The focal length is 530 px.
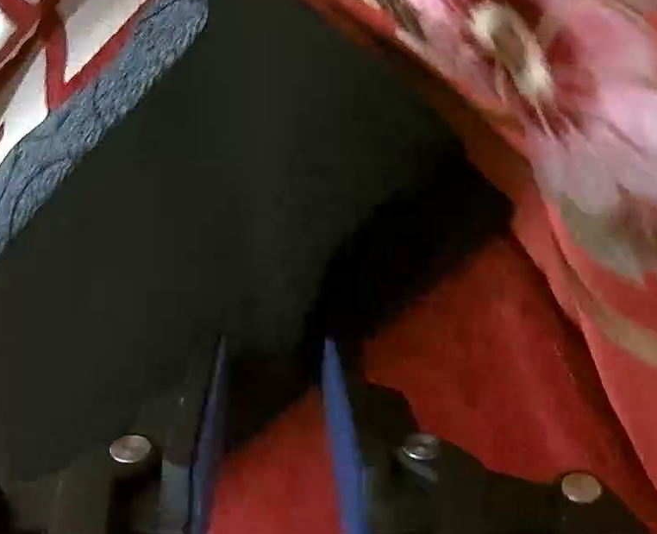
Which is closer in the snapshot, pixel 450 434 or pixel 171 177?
pixel 450 434

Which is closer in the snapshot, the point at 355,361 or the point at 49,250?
the point at 355,361

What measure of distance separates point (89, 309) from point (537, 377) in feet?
0.47

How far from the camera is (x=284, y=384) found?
14.6 centimetres

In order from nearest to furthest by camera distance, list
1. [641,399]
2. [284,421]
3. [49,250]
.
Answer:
1. [641,399]
2. [284,421]
3. [49,250]

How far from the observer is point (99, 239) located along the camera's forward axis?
0.561 feet

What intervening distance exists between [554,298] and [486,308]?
0.02m

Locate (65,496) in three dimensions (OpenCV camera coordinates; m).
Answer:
(-0.037, 0.035, 0.065)

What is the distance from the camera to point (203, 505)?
75 mm

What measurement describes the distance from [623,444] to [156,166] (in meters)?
0.16

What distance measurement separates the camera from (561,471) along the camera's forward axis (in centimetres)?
11.3

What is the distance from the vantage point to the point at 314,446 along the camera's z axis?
5.66 inches

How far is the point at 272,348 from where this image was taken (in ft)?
0.47

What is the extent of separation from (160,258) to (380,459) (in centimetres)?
10.4

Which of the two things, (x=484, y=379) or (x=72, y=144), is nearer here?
(x=484, y=379)

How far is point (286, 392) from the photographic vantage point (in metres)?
0.15

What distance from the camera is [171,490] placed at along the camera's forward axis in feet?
0.24

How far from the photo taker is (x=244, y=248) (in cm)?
14.7

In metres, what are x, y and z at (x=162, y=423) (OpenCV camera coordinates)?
(-0.029, 0.028, 0.089)

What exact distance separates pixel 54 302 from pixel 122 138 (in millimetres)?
66

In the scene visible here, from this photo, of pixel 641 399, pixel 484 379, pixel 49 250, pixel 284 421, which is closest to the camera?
pixel 641 399

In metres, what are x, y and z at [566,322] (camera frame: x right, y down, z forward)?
(0.057, 0.014, 0.117)
